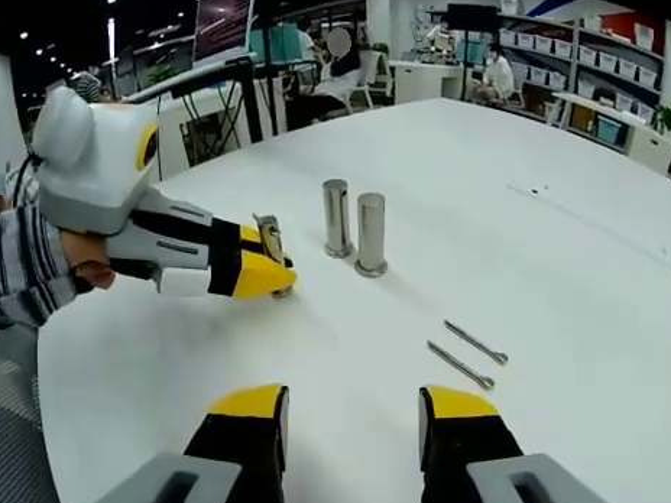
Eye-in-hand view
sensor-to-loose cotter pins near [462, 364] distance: 17.0 centimetres
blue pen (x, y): no blue pen in this image
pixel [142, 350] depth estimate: 19.0 centimetres
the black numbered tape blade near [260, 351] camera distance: no black numbered tape blade in view
